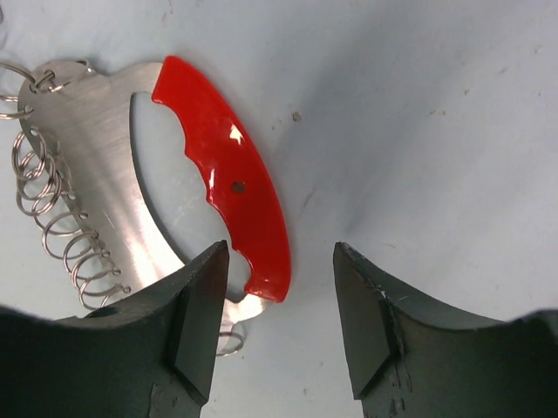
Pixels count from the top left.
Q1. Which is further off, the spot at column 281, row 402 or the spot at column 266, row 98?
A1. I'd go with the spot at column 281, row 402.

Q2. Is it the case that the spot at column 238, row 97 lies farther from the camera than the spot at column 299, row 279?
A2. no

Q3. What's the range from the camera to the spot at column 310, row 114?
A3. Close to 0.144 metres.

